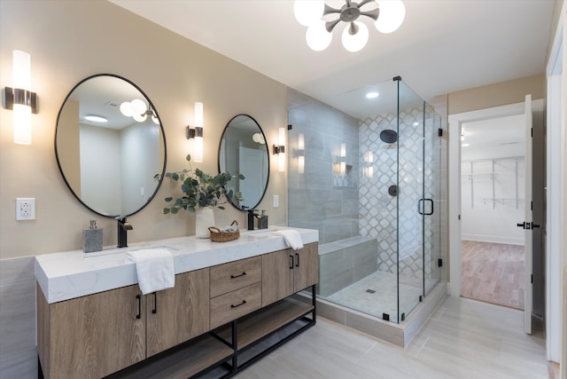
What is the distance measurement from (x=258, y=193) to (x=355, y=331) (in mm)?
1609

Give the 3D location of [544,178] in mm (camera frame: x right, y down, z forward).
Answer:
(2661, -108, 2643)

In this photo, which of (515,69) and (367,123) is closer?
(515,69)

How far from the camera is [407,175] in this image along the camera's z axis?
291cm

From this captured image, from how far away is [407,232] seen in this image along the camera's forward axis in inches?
114

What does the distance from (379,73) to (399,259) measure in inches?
79.1

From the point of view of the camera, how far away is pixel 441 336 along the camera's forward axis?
7.57ft

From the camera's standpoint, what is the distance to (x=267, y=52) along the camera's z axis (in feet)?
7.97

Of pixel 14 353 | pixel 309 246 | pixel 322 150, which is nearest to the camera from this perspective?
pixel 14 353

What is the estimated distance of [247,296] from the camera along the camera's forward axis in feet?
6.12

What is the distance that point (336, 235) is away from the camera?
3.53 m

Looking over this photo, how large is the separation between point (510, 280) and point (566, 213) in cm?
338

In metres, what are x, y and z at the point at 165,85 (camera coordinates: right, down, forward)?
(-0.94, -0.82, 2.05)

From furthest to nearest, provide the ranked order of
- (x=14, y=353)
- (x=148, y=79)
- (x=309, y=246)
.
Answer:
(x=309, y=246)
(x=148, y=79)
(x=14, y=353)

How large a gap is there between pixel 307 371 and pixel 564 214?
182 centimetres

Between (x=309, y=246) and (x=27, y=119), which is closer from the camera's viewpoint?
(x=27, y=119)

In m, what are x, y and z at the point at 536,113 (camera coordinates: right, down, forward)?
(2.60, -0.78, 2.67)

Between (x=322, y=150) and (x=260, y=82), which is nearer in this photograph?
(x=260, y=82)

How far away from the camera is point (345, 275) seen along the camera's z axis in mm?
3191

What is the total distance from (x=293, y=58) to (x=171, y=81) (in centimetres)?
116

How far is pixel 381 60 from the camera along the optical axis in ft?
8.32

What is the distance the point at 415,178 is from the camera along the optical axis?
2.96 metres

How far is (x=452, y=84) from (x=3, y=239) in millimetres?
4177
